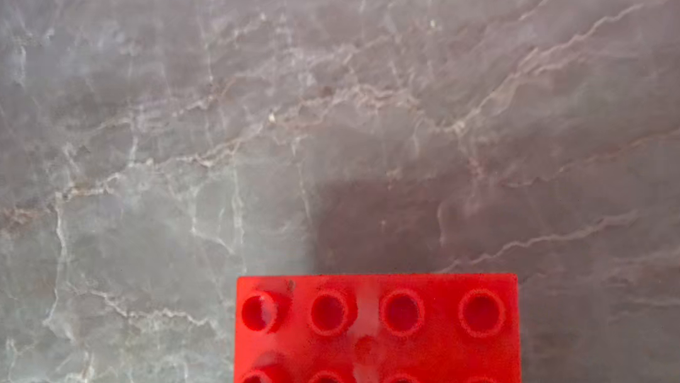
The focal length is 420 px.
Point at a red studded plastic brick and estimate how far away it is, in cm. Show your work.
Location: (359, 353)
Edge pixels: (235, 356), (519, 356)
Apparent size = 519 - 235 = 284 px
Physical size ≈ 6.2 cm
Distance from the camera = focal length * physical size / apparent size = 420 * 6.2 / 284 = 9.2 cm
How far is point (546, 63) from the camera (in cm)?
12.8
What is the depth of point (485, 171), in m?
0.128
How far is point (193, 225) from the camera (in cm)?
14.4
